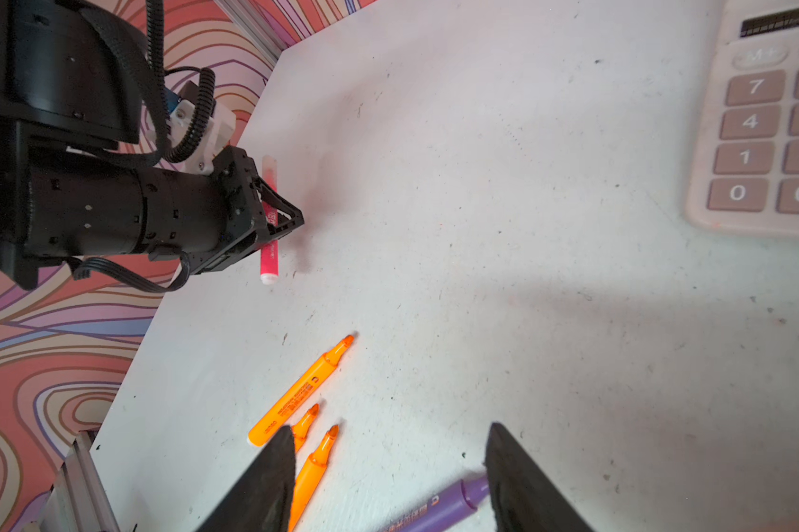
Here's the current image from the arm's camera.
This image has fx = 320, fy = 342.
Is 24 centimetres more than the distance from the fingertips to the purple pen at (433, 513)?

Yes.

